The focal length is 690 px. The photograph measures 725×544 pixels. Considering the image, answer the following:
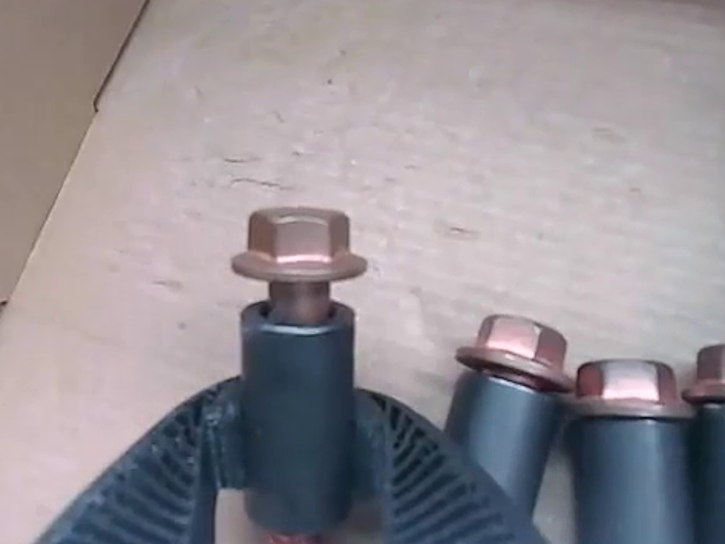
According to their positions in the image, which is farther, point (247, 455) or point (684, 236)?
point (684, 236)

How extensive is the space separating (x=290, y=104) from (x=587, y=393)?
3.87 inches

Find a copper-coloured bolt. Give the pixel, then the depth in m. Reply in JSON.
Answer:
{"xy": [299, 244], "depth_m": 0.106}

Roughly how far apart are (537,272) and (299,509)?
0.071 meters

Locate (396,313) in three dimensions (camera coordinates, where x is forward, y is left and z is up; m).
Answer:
(0.153, -0.007, -0.009)

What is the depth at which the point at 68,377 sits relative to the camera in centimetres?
16.6

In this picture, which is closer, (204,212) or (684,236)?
(684,236)

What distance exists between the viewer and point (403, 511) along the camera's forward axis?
0.094 meters

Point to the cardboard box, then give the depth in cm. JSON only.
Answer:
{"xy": [19, 89], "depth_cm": 15.7}

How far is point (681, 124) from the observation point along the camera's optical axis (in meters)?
0.151

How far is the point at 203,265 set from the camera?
6.55 inches

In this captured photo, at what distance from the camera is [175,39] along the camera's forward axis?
0.187 meters

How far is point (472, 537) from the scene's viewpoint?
0.088 meters

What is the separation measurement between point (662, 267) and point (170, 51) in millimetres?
134

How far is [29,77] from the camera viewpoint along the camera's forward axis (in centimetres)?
15.9

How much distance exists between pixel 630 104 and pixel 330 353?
94 millimetres

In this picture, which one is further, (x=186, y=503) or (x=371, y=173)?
(x=371, y=173)

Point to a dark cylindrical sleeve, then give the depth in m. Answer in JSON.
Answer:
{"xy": [296, 363], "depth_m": 0.107}

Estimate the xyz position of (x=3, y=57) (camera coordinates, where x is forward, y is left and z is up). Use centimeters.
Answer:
(15.1, 7.8, 4.7)

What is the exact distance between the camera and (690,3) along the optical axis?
0.158 meters
